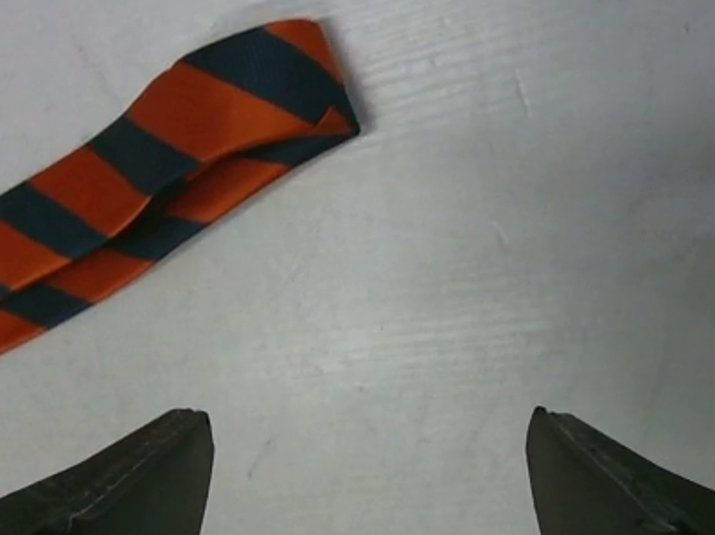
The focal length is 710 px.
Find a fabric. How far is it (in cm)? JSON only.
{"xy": [255, 105], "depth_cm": 21.4}
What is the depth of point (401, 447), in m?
0.26
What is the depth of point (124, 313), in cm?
27.3
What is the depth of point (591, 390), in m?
0.24
